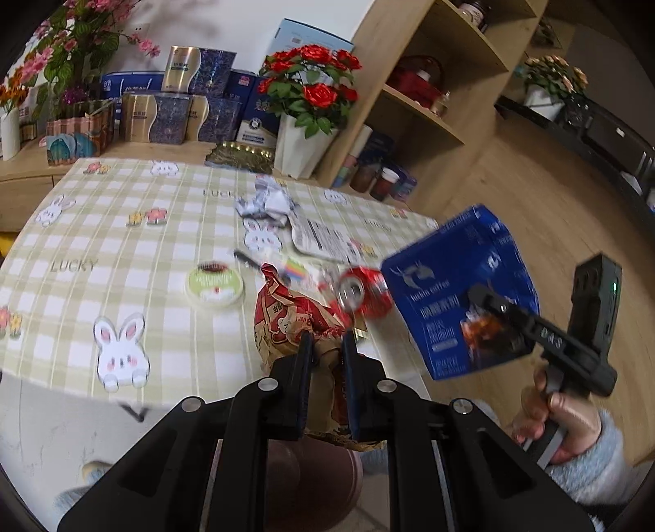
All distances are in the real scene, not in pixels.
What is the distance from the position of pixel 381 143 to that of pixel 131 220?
96.7 cm

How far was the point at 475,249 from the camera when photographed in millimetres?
192

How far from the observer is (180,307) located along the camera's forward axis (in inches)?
11.24

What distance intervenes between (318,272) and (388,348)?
17.5 cm

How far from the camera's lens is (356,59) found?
47.8 centimetres

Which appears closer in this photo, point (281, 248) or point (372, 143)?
point (281, 248)

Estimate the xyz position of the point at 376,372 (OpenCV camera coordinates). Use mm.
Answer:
(19, 38, 90)

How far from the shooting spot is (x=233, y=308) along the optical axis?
32.2cm

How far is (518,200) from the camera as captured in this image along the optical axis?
664 mm

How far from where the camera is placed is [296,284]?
1.299ft

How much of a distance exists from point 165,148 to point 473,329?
2.818 ft

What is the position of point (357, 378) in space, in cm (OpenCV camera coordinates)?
(1.2, 3.9, 8.5)

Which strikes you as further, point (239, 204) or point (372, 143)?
point (372, 143)

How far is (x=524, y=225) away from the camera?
650 mm

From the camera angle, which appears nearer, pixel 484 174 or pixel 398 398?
pixel 398 398

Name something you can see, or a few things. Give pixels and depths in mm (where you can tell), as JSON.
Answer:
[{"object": "crumpled red-and-brown paper wrapper", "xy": [287, 319]}, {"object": "tabletop", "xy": [123, 229], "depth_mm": 315}]

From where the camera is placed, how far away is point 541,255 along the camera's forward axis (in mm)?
594

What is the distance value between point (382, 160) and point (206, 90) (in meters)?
0.780
